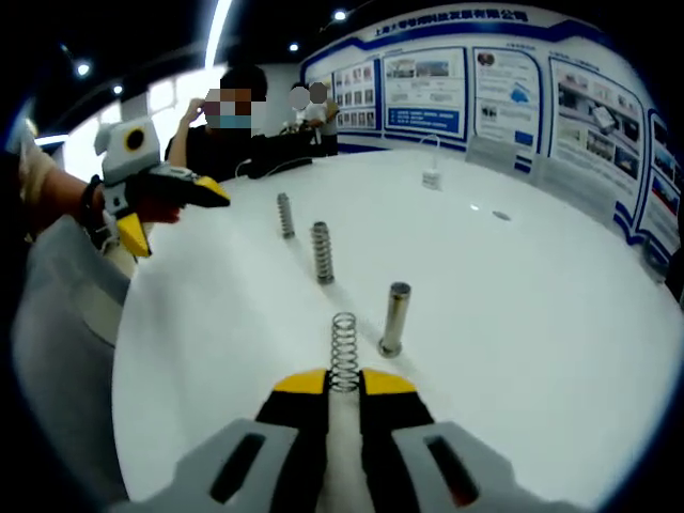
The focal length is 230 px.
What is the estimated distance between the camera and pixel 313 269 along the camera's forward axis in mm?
226

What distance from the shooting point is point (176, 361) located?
0.430 feet

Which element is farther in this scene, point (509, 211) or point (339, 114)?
point (339, 114)

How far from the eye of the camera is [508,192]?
0.479 m

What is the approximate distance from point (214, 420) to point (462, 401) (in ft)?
0.520

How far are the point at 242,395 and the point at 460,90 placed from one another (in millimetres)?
2496

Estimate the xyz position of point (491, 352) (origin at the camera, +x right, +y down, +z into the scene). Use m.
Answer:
(0.110, 0.066, 0.135)

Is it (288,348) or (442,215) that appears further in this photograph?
(442,215)

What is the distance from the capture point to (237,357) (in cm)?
14.2

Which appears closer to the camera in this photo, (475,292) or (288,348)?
(288,348)

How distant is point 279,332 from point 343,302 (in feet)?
0.193

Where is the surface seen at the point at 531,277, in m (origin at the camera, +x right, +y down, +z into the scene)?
(0.220, 0.015, 0.198)

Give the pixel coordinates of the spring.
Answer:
(343, 347)

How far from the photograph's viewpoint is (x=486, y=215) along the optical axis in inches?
13.26

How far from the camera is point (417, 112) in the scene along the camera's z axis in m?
2.018

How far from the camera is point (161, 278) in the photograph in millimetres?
219

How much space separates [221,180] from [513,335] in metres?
0.842

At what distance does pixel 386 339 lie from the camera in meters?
0.139

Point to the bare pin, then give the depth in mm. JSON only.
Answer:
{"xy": [395, 315], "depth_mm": 121}
